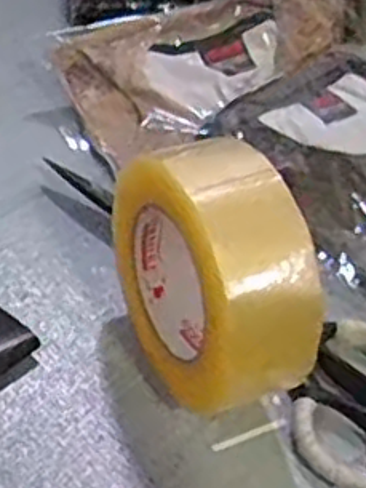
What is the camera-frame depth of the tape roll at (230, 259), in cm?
43.3
